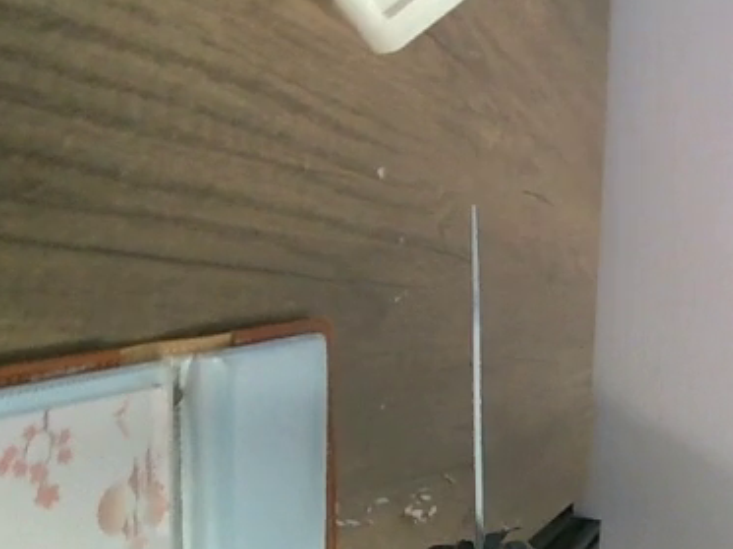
Is the spot at pixel <352, 134> or is the spot at pixel <686, 534> the farther one from the camera? Answer in a sentence. Out of the spot at pixel <352, 134> and the spot at pixel <686, 534>, the one further from the camera is the spot at pixel <686, 534>.
need distance the spot at pixel <411, 244> to the spot at pixel <173, 372>
Answer in a sentence. Measured point to point, the spot at pixel <411, 244> and the spot at pixel <173, 372> are 16.8 cm apart.
Pick the farther one: the spot at pixel <173, 372> or the spot at pixel <297, 126>. Answer in a sentence. Seen from the camera, of the spot at pixel <173, 372> and the spot at pixel <297, 126> the further one is the spot at pixel <297, 126>.
Figure out whether the spot at pixel <458, 309> or the spot at pixel <126, 502> is nearer the camera. Answer in a sentence. Comparing the spot at pixel <126, 502> and the spot at pixel <458, 309>, the smaller distance from the camera belongs to the spot at pixel <126, 502>.
Give the depth of the spot at pixel <411, 244> relative to the camera. Answer in a sentence. Along the camera's viewing axis, the spot at pixel <411, 244> is 37.0 cm out.
